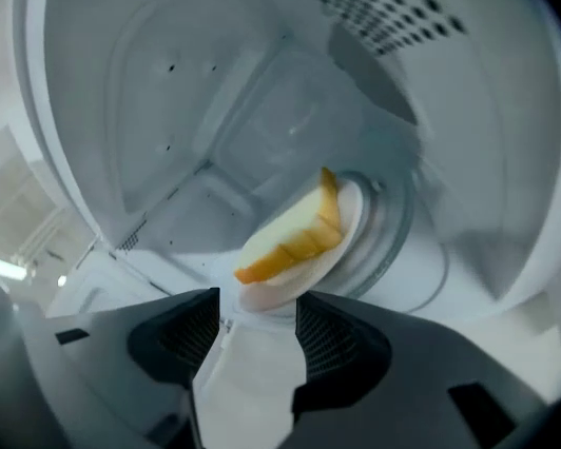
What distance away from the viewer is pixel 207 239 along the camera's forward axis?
0.854 ft

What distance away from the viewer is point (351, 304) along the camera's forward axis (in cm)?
7.6

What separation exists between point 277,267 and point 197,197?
219 millimetres

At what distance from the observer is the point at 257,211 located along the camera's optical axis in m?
0.353

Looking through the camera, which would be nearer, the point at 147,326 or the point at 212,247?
the point at 147,326

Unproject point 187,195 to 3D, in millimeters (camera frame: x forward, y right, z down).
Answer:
(256, -169, -51)

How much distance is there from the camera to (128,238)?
0.158 m

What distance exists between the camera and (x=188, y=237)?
23.4cm

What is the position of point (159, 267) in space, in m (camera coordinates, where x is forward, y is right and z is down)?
(0.183, -0.166, 0.064)

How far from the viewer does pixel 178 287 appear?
196 millimetres

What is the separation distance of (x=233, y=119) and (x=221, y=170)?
12.0 cm

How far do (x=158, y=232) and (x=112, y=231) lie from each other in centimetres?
7.2

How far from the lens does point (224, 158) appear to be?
0.307 metres

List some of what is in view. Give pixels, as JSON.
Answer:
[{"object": "small white plate", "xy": [347, 217]}, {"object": "glass turntable", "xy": [403, 255]}]

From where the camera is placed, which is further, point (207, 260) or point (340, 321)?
point (207, 260)

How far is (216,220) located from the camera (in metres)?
0.289

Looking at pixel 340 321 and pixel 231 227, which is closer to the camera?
pixel 340 321

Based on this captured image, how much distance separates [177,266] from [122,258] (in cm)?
7.8
